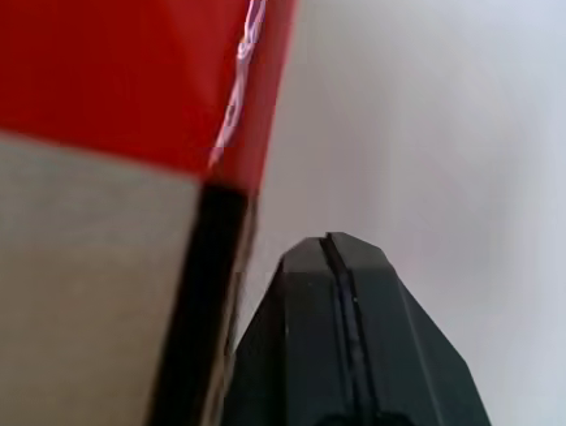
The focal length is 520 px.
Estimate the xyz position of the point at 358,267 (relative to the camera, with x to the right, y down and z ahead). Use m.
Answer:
(0.011, 0.008, 0.072)

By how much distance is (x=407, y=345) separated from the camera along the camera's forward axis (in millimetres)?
63

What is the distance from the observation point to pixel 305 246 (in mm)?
79

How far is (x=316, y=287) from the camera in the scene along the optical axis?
69mm

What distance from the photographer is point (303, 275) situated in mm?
71

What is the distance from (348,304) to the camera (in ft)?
0.22

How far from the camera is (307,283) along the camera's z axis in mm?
70

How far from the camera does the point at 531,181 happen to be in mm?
135

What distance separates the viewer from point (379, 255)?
0.08 meters

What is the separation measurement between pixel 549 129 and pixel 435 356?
10.0 cm

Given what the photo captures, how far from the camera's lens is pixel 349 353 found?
0.201 ft

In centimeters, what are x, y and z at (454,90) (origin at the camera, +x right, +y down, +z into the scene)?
(4.6, -3.3, 13.7)

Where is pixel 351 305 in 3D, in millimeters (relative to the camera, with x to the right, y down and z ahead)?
(9, 12, 67)
